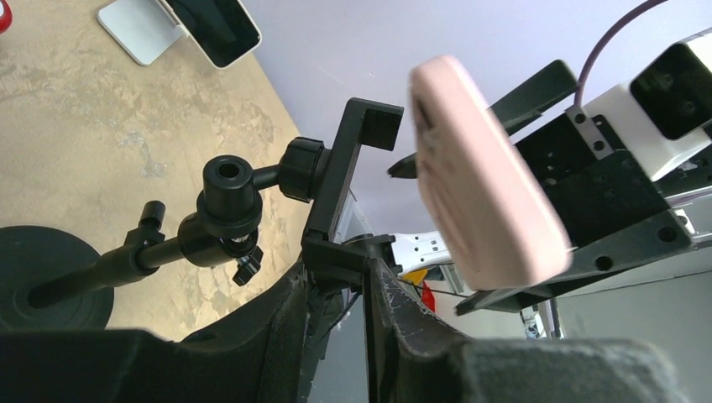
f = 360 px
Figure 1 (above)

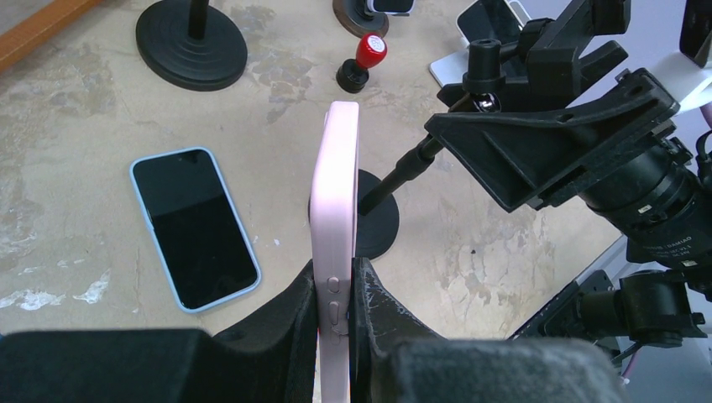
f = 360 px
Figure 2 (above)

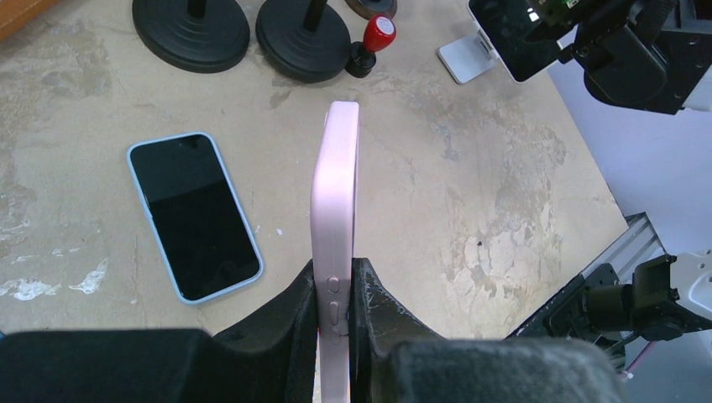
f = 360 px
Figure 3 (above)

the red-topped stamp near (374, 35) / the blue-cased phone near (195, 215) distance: 0.274 metres
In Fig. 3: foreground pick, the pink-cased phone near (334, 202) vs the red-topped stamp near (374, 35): The pink-cased phone
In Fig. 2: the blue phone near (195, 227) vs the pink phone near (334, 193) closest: The pink phone
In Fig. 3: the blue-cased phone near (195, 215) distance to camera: 0.317 metres
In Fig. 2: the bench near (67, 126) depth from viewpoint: 0.319 metres
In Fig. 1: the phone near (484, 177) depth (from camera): 0.091 metres
